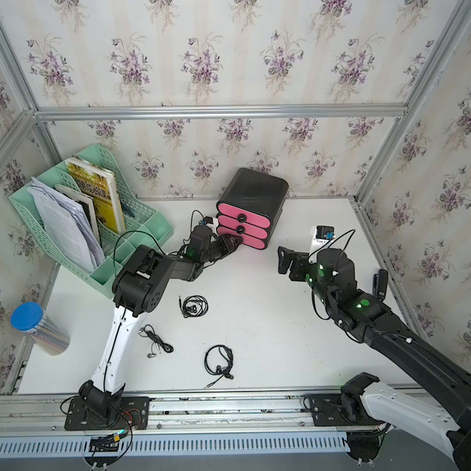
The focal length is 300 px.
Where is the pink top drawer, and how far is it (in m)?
(263, 220), 0.945 m
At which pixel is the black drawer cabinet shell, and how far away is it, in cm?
(262, 195), 101.6 cm
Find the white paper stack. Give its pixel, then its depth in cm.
(71, 234), 87.4 cm
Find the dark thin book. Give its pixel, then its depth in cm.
(87, 202), 92.9 cm
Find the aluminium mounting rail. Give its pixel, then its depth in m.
(30, 412), 0.761 m
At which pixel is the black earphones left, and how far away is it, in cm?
(147, 330), 87.9 cm
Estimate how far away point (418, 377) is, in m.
0.478
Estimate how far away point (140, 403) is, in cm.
76.0
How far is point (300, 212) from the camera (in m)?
1.201
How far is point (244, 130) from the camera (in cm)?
105.0
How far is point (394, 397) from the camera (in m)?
0.586
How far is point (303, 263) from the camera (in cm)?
70.1
